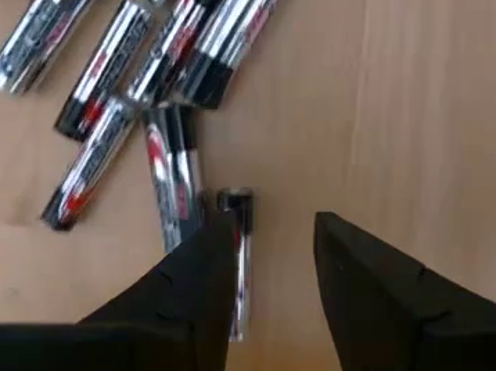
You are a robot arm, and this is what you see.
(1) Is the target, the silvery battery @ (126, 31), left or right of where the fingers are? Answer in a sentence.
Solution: Aligning the TCP with the silvery battery @ (126, 31) requires a shift to the left.
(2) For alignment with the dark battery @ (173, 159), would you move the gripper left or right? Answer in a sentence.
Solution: With the gripper as reference, the dark battery @ (173, 159) sits to the left.
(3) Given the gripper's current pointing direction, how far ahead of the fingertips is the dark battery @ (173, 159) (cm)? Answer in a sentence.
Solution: The dark battery @ (173, 159) lies ahead of the gripper tips, along the gripper axis, by 1.5cm.
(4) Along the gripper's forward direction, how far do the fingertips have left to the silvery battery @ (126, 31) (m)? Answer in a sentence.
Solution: To be level with the silvery battery @ (126, 31), the gripper must still advance 0.028m.
